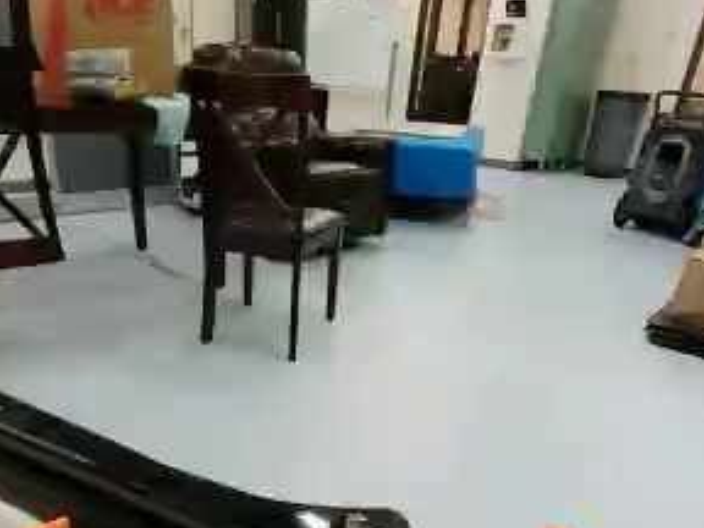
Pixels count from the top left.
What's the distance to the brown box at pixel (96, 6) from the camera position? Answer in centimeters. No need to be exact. 242 cm
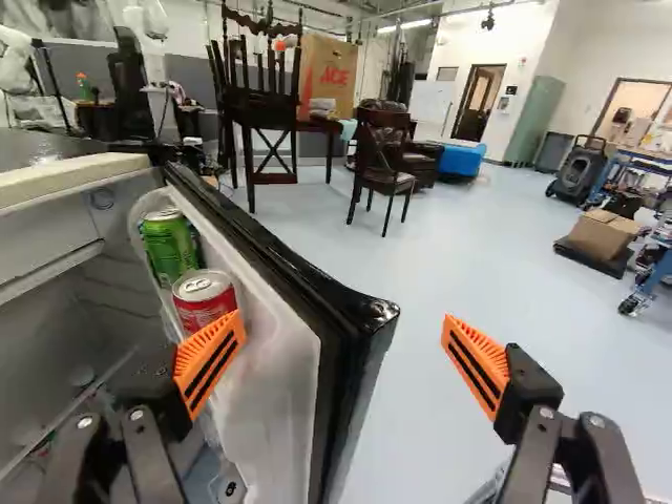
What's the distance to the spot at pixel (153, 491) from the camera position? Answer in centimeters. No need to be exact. 7 cm
